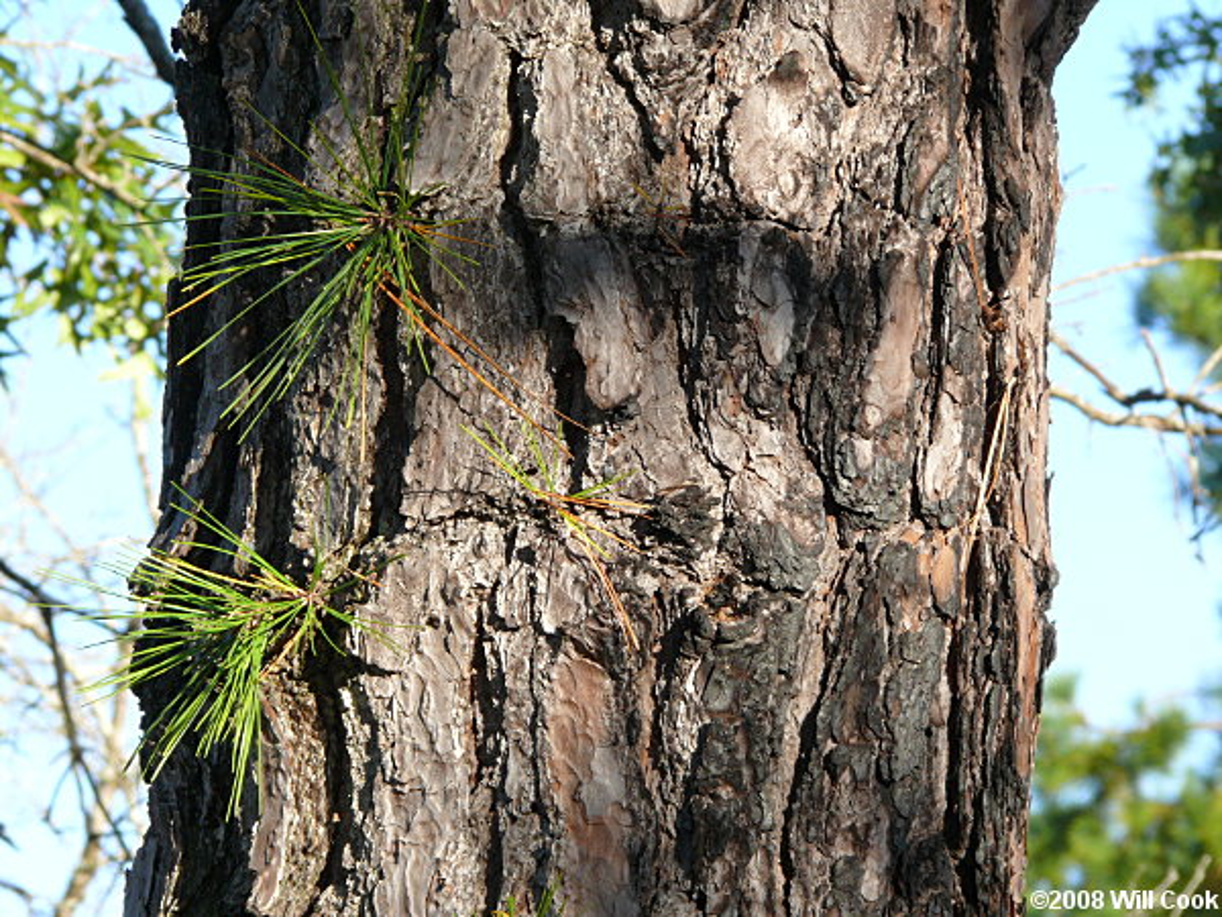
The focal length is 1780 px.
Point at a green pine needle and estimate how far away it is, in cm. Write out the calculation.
Position in the image: (220, 640)
Opposite edges: (143, 767), (269, 563)
Apparent size = √((269 − 143)² + (767 − 563)²) = 240 px
True size ≈ 10.5 cm
Distance = focal length × true size / apparent size = 1780 × 10.5 / 240 = 77.9 cm
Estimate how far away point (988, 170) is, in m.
0.82
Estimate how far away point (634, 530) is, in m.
0.75
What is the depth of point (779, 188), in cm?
76.7
